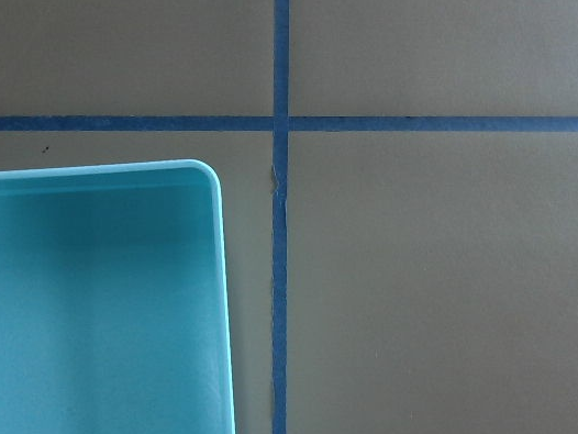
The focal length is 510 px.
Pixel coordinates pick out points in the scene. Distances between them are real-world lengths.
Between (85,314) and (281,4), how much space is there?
253 millimetres

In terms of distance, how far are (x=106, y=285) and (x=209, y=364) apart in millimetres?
91

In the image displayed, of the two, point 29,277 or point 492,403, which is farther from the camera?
point 492,403

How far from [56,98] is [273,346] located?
0.229 meters

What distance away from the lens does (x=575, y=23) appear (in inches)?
14.07

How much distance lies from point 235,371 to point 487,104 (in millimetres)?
257

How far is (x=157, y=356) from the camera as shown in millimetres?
353

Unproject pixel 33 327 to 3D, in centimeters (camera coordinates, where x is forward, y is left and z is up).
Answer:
(34.8, 17.8, -7.7)

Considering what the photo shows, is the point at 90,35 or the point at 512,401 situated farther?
the point at 512,401

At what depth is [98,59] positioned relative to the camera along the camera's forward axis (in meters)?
0.342

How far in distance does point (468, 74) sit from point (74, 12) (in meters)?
0.273

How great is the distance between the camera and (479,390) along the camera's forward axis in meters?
0.369

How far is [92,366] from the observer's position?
35.1 cm

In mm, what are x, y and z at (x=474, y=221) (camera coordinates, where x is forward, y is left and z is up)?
(362, -130, -3)

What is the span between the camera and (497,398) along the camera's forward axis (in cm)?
37.0

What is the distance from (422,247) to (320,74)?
14.1 cm

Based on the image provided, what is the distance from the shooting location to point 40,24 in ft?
1.112

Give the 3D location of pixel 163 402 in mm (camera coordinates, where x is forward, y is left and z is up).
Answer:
(355, 89, -131)

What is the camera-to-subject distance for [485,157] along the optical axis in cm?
36.0

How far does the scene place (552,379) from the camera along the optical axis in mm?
372

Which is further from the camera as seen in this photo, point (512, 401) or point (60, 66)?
point (512, 401)
